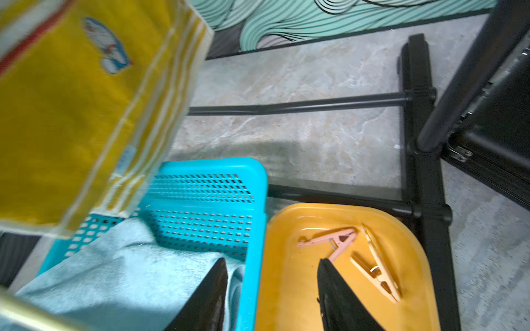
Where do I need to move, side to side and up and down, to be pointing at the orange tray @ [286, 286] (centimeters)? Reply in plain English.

2.1 cm right and 16.0 cm down in the gripper's own frame.

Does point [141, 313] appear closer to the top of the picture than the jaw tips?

No.

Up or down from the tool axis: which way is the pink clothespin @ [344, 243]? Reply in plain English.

To aim directly at the pink clothespin @ [344, 243], the end effector must shift, in its own frame, down.

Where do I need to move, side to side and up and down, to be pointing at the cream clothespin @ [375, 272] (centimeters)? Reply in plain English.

12.5 cm right and 12.0 cm down in the gripper's own frame.

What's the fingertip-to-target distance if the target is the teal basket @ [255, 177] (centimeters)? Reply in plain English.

That's about 13.7 cm.

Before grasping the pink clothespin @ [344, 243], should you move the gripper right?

Yes.

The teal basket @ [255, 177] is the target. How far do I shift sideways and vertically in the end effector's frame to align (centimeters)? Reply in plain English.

In the end effector's frame, pointing the fingers straight at the teal basket @ [255, 177] calls for a shift of 1.9 cm left and 2.7 cm down.

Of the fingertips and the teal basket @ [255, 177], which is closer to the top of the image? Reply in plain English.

The teal basket @ [255, 177] is nearer the top of the image than the fingertips.

